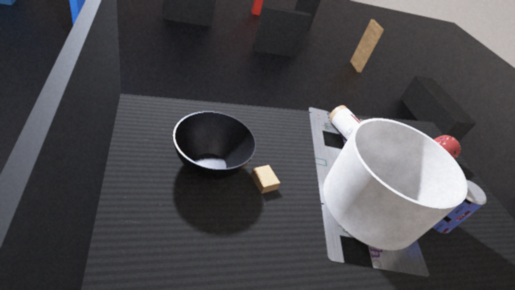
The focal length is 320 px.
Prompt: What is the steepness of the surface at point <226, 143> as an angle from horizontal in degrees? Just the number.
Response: 52

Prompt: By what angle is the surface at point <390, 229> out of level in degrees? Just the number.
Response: 89

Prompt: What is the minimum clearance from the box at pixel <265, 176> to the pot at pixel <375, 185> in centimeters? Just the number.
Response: 11

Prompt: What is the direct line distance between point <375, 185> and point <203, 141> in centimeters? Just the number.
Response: 37

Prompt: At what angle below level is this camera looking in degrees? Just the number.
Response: 42

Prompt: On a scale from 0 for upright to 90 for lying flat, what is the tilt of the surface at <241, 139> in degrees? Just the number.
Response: 24

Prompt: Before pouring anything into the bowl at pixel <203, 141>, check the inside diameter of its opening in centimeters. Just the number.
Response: 16

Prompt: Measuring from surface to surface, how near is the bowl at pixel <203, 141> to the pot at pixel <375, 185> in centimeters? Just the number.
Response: 18

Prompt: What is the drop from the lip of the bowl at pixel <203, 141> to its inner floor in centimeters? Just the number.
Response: 8

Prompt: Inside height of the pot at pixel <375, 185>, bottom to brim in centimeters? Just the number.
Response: 15

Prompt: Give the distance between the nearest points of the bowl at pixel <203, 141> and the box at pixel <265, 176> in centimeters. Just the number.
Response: 3

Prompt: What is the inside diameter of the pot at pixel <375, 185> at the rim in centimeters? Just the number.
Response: 23

